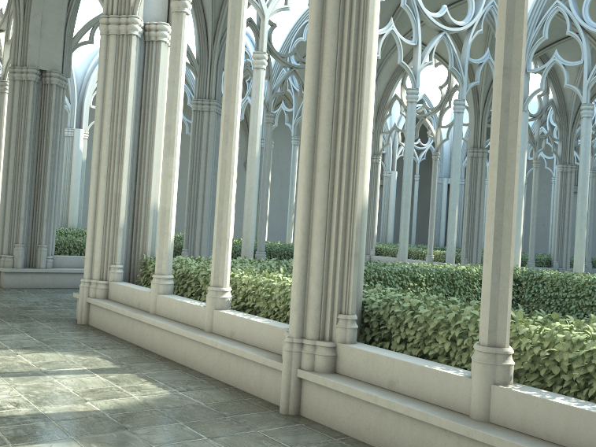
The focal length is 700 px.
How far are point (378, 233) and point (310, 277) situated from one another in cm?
3059

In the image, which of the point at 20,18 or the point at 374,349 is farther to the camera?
the point at 20,18

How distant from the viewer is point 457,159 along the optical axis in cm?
1334

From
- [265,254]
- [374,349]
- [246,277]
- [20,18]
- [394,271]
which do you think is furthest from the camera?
[265,254]

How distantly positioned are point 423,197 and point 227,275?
104 ft

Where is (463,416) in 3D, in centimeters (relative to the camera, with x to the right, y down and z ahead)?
(101, 118, 430)

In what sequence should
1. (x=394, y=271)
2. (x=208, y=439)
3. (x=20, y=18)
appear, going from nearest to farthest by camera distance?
1. (x=208, y=439)
2. (x=394, y=271)
3. (x=20, y=18)

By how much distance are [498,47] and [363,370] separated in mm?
2425

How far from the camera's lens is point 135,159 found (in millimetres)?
9374

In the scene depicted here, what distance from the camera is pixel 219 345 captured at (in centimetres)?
637

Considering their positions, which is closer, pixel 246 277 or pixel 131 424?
pixel 131 424

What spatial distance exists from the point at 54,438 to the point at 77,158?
728 inches

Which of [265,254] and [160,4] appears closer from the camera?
[160,4]

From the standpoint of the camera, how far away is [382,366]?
195 inches

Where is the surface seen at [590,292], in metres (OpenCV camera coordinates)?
(4.84, 1.14, 11.59)

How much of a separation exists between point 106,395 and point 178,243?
1042 centimetres

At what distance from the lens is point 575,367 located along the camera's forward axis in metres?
4.15

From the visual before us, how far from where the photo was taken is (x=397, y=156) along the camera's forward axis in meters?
30.6

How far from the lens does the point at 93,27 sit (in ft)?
45.3

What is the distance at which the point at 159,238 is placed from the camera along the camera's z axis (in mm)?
7945

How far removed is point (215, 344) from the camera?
21.1ft

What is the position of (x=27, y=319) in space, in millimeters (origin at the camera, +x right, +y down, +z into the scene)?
(-3584, 1265, 9249)

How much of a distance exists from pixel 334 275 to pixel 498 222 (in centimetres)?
155
